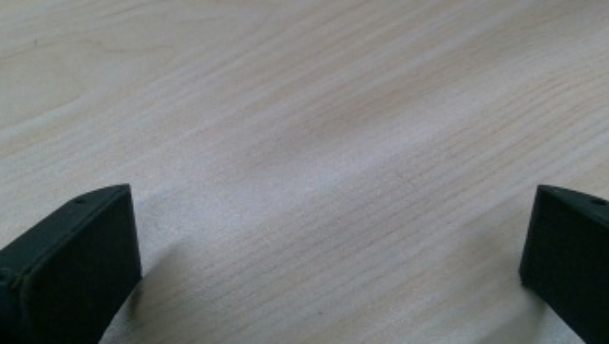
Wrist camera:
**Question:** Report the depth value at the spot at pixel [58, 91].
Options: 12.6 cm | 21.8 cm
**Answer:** 12.6 cm

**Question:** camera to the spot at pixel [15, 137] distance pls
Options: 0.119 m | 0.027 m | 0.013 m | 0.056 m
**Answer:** 0.119 m

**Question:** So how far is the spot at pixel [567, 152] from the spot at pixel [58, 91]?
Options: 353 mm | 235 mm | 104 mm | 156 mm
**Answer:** 156 mm

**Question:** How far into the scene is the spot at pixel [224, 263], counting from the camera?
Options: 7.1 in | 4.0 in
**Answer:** 4.0 in

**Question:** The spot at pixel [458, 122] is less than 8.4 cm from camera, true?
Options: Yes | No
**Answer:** No

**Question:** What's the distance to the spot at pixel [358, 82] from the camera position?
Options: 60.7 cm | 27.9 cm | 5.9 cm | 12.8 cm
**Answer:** 12.8 cm

